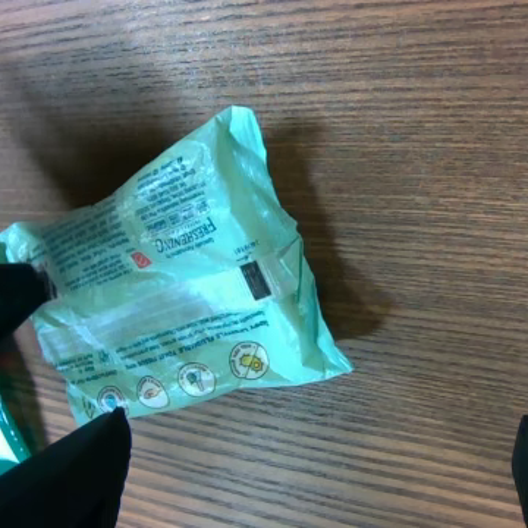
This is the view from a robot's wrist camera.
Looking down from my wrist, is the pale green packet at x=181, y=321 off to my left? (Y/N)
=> Y
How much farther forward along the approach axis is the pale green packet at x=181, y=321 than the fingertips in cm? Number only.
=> 5.2
